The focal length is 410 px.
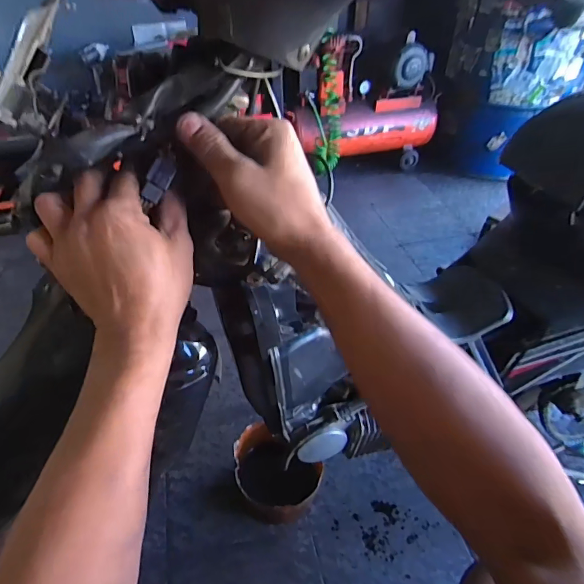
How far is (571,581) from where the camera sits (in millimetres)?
230

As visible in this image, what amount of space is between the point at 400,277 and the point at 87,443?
1.159 metres

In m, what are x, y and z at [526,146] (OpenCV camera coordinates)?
(0.261, -0.162, 0.491)

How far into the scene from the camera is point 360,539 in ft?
2.697

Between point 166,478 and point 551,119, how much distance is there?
939 millimetres

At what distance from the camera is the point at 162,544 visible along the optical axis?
0.807 meters

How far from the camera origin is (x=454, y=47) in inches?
71.27

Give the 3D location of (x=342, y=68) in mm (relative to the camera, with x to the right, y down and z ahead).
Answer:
(197, -902, 1751)

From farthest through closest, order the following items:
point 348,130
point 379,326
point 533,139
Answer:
point 348,130 → point 533,139 → point 379,326

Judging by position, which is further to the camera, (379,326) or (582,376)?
(582,376)

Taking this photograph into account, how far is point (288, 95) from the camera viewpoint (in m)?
1.737

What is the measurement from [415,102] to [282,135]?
1795 mm

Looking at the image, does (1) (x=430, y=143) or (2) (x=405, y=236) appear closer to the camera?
(2) (x=405, y=236)

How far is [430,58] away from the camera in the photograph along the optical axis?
1744 millimetres

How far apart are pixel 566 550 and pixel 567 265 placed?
1.321ft

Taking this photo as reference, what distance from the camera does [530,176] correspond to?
0.488 metres

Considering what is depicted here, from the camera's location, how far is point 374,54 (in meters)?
1.795

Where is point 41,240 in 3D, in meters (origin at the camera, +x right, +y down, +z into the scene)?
(-0.181, -0.037, 0.291)

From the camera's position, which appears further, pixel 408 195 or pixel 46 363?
pixel 408 195

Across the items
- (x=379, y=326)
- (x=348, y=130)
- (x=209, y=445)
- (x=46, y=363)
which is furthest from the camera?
(x=348, y=130)

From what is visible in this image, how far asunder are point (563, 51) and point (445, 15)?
48.3cm

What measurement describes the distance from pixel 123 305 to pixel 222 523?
0.764 m

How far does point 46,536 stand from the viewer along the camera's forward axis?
231 millimetres
